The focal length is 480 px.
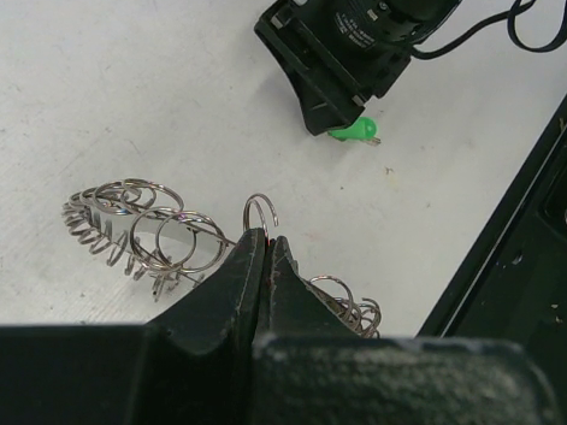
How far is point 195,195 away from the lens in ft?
1.314

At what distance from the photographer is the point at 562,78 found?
0.530 m

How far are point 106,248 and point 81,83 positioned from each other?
14.7cm

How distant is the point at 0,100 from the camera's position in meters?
0.383

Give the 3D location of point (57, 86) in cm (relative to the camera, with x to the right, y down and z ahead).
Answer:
(-19.3, -10.8, 39.6)

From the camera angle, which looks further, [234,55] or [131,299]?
[234,55]

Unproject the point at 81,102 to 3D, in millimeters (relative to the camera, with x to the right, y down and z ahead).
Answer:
(-173, -94, 398)

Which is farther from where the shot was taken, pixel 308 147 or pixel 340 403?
pixel 308 147

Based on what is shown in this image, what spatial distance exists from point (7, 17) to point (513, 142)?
500 mm

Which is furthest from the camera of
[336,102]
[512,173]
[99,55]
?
[512,173]

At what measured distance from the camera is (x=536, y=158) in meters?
0.493

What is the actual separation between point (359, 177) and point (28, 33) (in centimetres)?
32.0

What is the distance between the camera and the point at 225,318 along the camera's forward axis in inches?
3.25

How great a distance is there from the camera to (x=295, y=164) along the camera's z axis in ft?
1.404

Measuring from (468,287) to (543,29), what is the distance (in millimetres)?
329

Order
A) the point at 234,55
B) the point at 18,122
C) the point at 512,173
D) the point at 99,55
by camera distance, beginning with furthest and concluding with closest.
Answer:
1. the point at 512,173
2. the point at 234,55
3. the point at 99,55
4. the point at 18,122

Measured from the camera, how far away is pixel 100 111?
39.9cm

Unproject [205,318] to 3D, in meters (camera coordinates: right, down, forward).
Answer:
(-0.013, 0.018, 0.082)

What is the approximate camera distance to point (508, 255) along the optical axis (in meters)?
0.458

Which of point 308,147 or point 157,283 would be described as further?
point 308,147

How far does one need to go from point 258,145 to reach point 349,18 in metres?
0.156

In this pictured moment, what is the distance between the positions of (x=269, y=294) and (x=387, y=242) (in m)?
0.349

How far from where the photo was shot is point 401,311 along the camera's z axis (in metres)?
0.418
